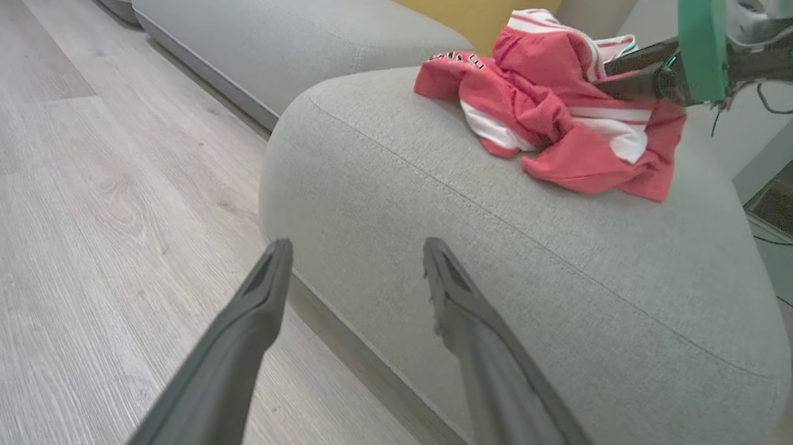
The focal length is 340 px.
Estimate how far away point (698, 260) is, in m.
0.265
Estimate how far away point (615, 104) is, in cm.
28.6
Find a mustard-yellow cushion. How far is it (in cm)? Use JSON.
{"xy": [470, 1], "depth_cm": 98.5}
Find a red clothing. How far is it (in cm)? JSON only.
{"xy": [535, 104], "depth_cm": 29.9}
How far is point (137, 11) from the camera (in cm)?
118.2
